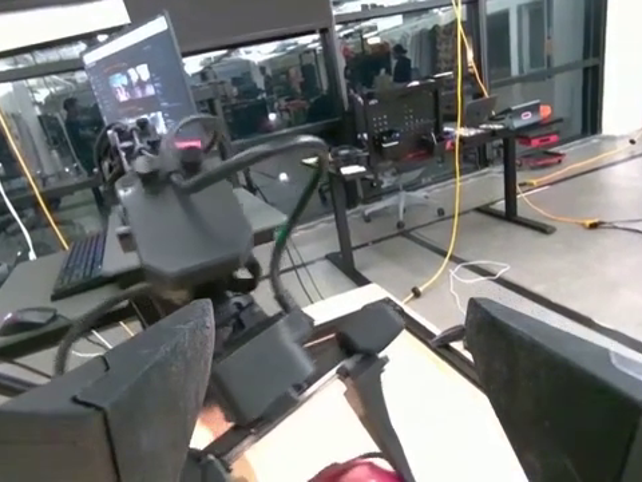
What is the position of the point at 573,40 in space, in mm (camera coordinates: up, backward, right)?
(2063, -4507, 2596)

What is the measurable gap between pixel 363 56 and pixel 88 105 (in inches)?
88.61

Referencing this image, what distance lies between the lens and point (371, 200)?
12.851 ft

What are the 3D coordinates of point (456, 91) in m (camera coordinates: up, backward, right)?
(0.902, -2.636, 0.819)

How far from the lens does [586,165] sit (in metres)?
4.169

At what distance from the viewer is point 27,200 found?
10.610 ft

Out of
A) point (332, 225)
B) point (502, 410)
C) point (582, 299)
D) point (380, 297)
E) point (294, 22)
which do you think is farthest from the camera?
point (332, 225)

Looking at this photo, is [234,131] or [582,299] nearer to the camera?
[582,299]

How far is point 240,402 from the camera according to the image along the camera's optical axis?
0.231 m

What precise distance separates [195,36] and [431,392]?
10.614 feet

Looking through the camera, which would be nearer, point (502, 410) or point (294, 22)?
point (502, 410)

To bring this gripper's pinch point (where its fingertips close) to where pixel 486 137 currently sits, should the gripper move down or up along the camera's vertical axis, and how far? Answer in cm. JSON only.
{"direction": "up", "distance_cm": 67.2}

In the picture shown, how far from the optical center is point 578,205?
338.9cm

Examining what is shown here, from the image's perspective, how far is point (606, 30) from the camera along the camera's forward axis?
172.43 inches

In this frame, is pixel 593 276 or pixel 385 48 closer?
pixel 593 276

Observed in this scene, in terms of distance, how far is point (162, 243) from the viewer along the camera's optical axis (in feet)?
0.776

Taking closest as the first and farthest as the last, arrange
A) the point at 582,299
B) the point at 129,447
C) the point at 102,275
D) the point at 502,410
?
1. the point at 129,447
2. the point at 502,410
3. the point at 102,275
4. the point at 582,299

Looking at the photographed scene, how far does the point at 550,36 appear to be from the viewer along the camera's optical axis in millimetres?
4416

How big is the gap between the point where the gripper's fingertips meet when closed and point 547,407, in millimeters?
48

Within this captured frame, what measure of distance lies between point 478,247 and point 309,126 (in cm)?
168.3

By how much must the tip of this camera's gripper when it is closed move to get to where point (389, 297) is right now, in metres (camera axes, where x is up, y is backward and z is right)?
(-0.096, -0.768, 0.131)

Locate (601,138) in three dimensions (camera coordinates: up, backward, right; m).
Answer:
(1.131, -4.845, 3.092)

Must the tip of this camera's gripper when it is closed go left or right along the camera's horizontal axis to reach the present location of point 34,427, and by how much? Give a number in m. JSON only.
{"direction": "left", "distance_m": 0.037}

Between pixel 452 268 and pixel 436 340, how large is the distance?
2.243 m

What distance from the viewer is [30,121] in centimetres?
310.9

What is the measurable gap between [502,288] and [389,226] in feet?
4.305
